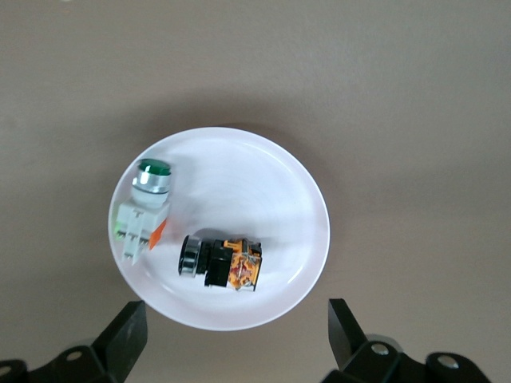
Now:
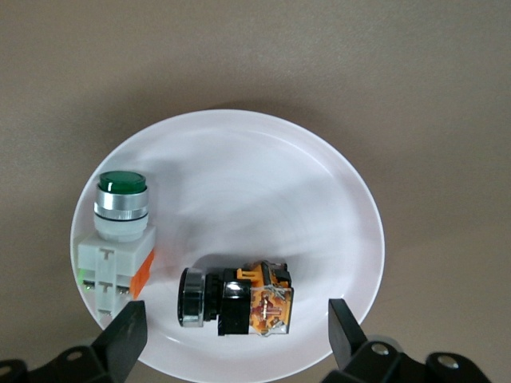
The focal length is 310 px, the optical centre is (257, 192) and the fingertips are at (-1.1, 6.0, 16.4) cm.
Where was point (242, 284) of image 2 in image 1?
[227, 251]
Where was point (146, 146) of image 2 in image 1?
[174, 145]
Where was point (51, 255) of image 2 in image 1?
[92, 216]
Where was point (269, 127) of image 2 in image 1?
[261, 144]
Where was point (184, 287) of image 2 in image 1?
[186, 247]
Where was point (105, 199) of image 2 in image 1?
[142, 177]
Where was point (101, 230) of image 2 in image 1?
[136, 197]
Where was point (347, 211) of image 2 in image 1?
[308, 212]
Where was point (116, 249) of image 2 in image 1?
[145, 211]
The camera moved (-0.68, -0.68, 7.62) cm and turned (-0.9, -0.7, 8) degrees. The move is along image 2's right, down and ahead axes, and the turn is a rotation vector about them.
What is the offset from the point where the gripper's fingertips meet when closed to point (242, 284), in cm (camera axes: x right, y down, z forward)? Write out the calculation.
Match in image 1: (227, 251)
Lens distortion: small
Without the rotation = (227, 251) rotated by (0.9, 0.7, -8) degrees = (239, 249)
Parallax in y = 249 − 284 = -35 px
Pixels from centre = 249 − 192 = 57 px
Depth = (focal length × move down − pixels from centre × move ahead) ÷ parallax = (310 × (-0.68) − 57 × 7.62) ÷ (-35) = (-210.8 − 434.34) ÷ (-35) = -645.14 ÷ (-35) = 18.4 cm
Right of the camera = (x − centre x) × depth ÷ focal length = (242 − 257) × 18.4 ÷ 310 = -0.9 cm
Down from the camera = (y − centre y) × depth ÷ focal length = (284 − 192) × 18.4 ÷ 310 = 5.5 cm
From the fingertips = (right, down, depth) − fingertips = (-0.9, 5.5, 18.4) − (-1.1, 6.0, 16.4) = (0.2, -0.5, 2.0) cm
If I closed now, would that point be between the fingertips? no
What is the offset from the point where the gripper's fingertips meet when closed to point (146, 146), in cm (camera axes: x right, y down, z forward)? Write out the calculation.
Match in image 1: (174, 145)
Lens distortion: small
Without the rotation = (174, 145) rotated by (0.9, 0.7, -8) degrees = (172, 152)
Parallax in x = 172 − 146 = 26 px
Pixels from centre = 172 − 257 = -85 px
Depth = (focal length × move right − pixels from centre × move ahead) ÷ parallax = (310 × (-0.68) − (-85) × 7.62) ÷ 26 = (-210.8 − (-647.7)) ÷ 26 = 436.9 ÷ 26 = 16.8 cm
Right of the camera = (x − centre x) × depth ÷ focal length = (146 − 257) × 16.8 ÷ 310 = -6.0 cm
Down from the camera = (y − centre y) × depth ÷ focal length = (146 − 192) × 16.8 ÷ 310 = -2.5 cm
From the fingertips = (right, down, depth) − fingertips = (-6.0, -2.5, 16.8) − (-1.1, 6.0, 16.4) = (-4.9, -8.5, 0.4) cm
If I closed now, would that point be between the fingertips? no
